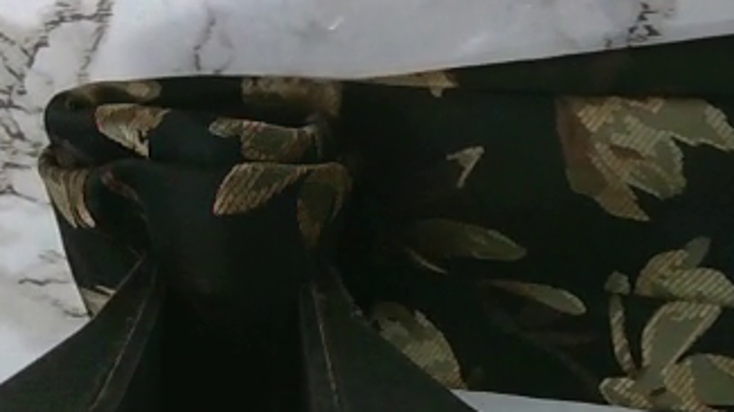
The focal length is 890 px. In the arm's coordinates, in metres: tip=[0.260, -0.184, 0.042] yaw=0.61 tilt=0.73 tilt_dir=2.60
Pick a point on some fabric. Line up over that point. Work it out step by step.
Fabric: pixel (723, 226)
Going straight down, the gripper lands at: (297, 230)
Offset right in the picture ~ 0.074 m
Offset up in the picture ~ 0.013 m
Picture right, in the arm's axes = (cos(yaw), sin(yaw)) = (cos(0.61), sin(0.61)) = (0.820, 0.573)
Picture up, in the arm's axes = (-sin(yaw), cos(yaw)) = (-0.573, 0.820)
Move = offset right * picture right + offset up * picture up = 0.074 * (0.820, 0.573) + 0.013 * (-0.573, 0.820) = (0.053, 0.053) m
Target = tip + move = (0.260, -0.184) + (0.053, 0.053) = (0.313, -0.131) m
Distance to move = sqrt(0.053**2 + 0.053**2) = 0.075 m
Already lined up (within 0.02 m)? 0.075 >= 0.02, so no
